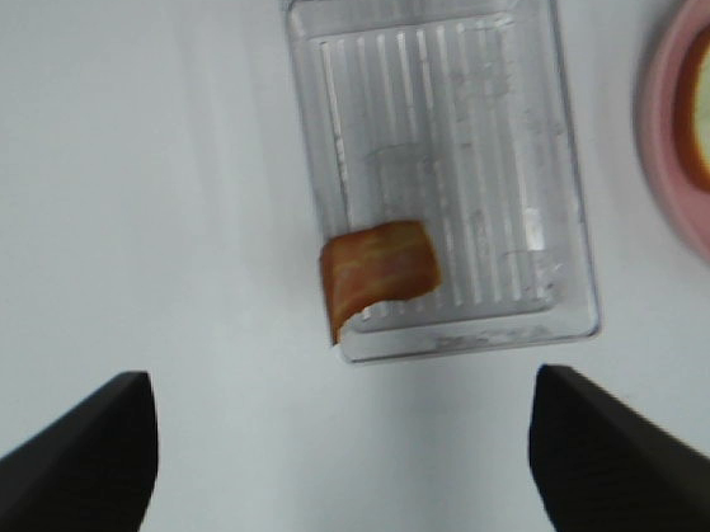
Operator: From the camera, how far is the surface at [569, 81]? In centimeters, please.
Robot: 35.6
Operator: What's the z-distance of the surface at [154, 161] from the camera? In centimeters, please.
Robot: 35.5
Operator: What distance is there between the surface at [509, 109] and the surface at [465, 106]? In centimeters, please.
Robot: 2.5
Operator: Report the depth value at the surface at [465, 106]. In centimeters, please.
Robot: 35.5
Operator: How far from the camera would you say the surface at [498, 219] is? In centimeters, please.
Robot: 36.0
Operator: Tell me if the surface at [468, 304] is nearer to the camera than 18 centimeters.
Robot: No
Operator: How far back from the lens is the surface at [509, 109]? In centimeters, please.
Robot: 35.5
